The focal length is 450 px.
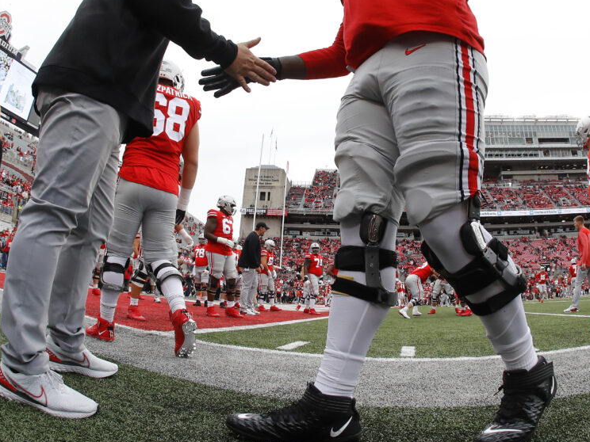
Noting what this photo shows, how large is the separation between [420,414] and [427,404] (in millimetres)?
170

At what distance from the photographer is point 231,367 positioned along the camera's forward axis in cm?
269

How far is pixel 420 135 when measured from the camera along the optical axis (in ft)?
4.85

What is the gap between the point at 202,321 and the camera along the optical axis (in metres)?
6.66

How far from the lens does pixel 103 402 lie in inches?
69.3

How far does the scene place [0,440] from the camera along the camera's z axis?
1258mm

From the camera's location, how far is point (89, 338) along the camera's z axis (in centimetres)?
369

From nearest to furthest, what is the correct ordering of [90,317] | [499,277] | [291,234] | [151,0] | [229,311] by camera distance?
[499,277], [151,0], [90,317], [229,311], [291,234]

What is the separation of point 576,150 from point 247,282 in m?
63.5

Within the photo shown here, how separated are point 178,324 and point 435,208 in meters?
2.09

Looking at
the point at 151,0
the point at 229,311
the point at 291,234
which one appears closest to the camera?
the point at 151,0

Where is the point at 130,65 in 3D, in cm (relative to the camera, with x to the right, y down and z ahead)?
(-72, -69, 199)

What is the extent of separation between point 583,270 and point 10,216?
2911 cm

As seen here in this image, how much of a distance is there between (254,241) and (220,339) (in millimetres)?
6022

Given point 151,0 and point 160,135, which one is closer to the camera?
point 151,0

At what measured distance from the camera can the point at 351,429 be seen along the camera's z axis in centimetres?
145

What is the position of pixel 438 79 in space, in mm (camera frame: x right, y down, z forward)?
(494, -489, 1498)

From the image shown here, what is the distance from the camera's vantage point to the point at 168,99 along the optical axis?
13.9 ft

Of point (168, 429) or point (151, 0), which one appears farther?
point (151, 0)

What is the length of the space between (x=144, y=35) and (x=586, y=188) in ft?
199

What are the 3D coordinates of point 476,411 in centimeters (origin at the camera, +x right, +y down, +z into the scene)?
(70, 72, 175)

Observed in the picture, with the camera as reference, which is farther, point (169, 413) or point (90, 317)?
point (90, 317)

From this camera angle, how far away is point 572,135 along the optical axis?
60824 millimetres
